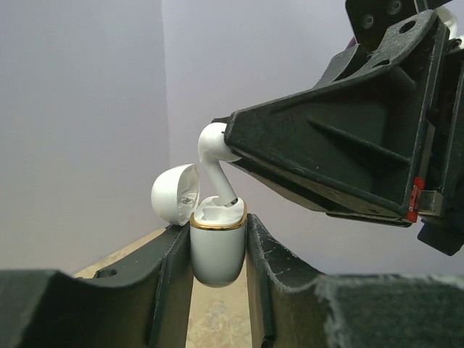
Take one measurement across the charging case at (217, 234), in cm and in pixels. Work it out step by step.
True size ≈ 5.0 cm
Endpoints: (175, 167), (240, 271)
Size in the image = √((240 - 175)² + (271 - 167)²) = 123 px
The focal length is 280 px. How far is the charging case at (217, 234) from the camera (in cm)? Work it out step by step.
Depth = focal length × true size / size in the image = 280 × 5.0 / 123 = 11.4 cm
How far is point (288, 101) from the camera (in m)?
0.106
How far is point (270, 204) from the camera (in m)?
0.757
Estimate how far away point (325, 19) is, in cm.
59.1
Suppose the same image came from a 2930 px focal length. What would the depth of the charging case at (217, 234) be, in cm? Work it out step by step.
Depth = focal length × true size / size in the image = 2930 × 5.0 / 123 = 119.1 cm
